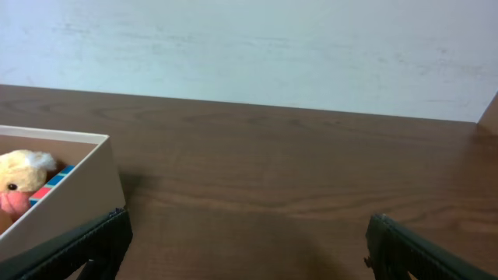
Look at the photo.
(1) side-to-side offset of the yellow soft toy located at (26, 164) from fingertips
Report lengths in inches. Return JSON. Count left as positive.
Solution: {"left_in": 8.4}
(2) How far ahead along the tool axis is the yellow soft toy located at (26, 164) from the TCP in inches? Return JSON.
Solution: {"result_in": 5.4}
